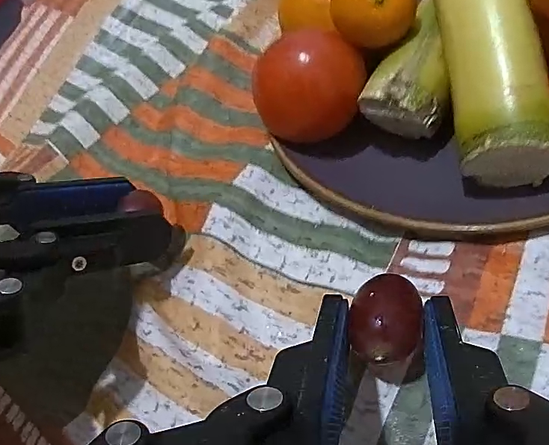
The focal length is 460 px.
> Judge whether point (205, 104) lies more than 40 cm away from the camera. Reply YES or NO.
NO.
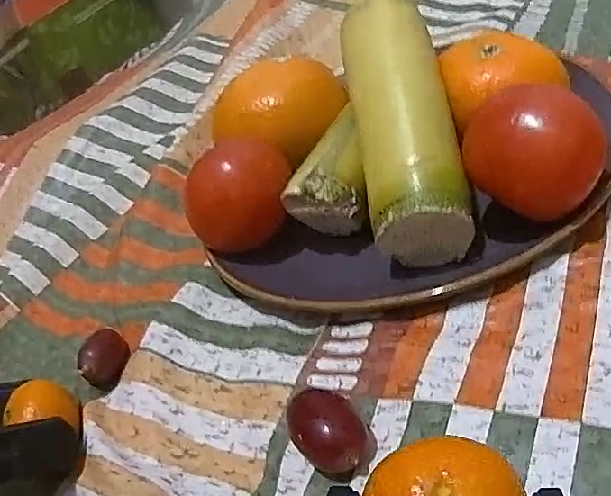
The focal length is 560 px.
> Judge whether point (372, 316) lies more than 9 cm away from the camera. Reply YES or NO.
YES.
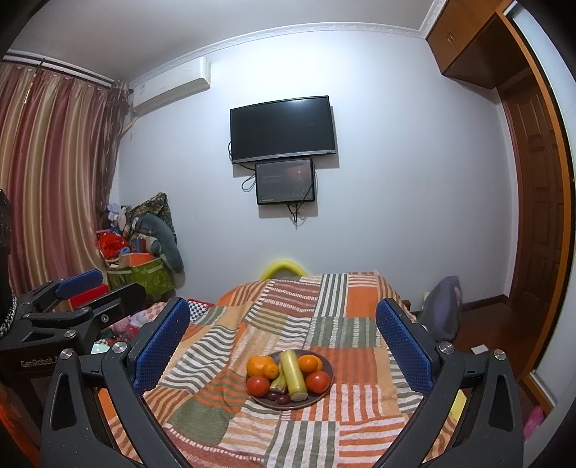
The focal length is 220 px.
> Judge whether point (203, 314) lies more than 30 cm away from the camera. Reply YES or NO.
YES.
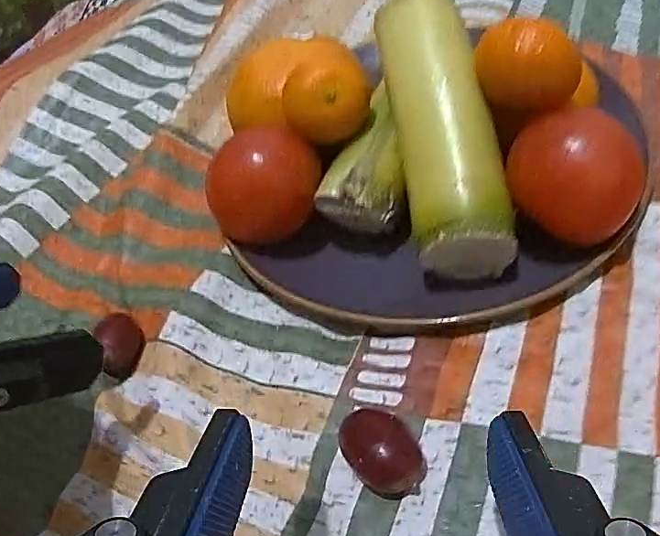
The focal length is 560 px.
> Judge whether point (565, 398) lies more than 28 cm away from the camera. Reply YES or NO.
NO.
